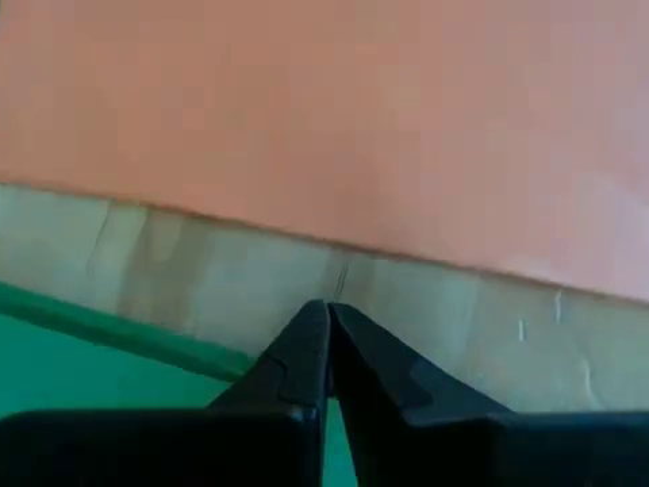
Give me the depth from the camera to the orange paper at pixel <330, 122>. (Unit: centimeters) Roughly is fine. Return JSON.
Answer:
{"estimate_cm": 11}
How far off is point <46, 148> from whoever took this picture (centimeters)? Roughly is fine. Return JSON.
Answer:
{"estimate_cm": 12}
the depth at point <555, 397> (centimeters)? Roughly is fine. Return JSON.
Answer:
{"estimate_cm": 10}
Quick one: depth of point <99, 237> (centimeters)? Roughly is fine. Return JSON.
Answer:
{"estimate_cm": 11}
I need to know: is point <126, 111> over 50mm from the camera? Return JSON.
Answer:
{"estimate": true}
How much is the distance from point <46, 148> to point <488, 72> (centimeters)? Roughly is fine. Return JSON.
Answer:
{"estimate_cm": 12}
